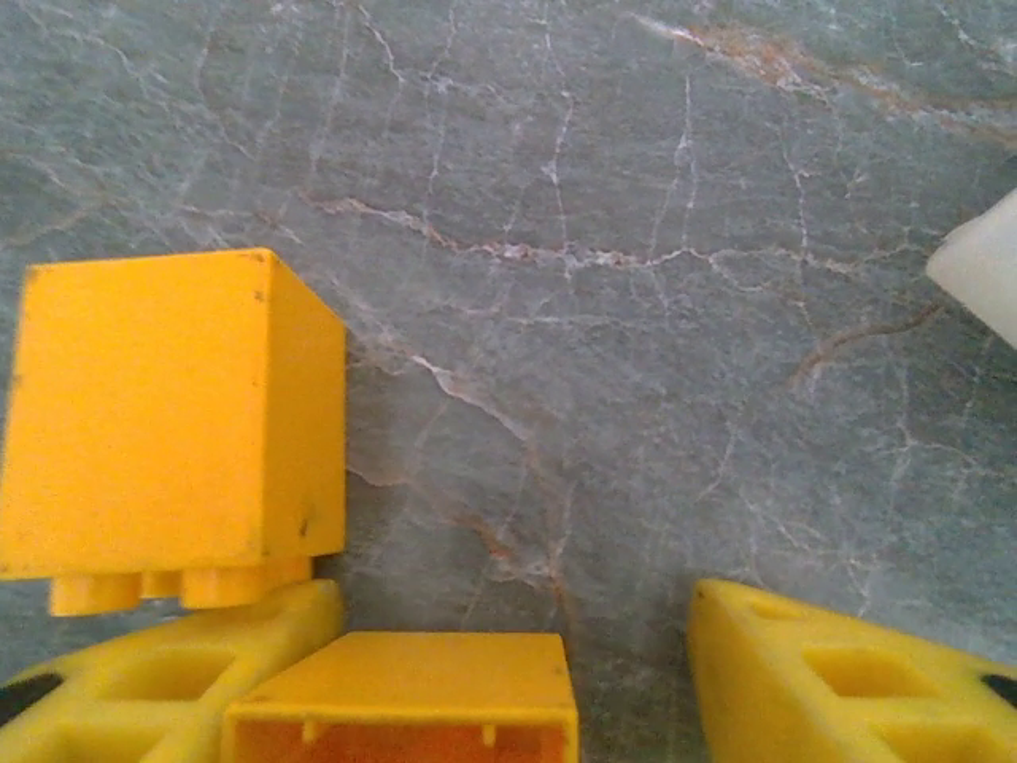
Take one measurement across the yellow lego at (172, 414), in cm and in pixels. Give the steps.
True size ~ 4.1 cm
Endpoints: (172, 256), (172, 595)
Apparent size = 595 - 256 = 339 px
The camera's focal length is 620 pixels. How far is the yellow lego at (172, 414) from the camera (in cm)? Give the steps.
Depth = focal length * true size / apparent size = 620 * 4.1 / 339 = 7.5 cm
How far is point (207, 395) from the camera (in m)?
0.073
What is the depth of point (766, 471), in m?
0.099
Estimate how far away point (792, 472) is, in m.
0.099
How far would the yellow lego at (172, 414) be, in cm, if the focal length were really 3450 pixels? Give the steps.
Depth = focal length * true size / apparent size = 3450 * 4.1 / 339 = 41.7 cm
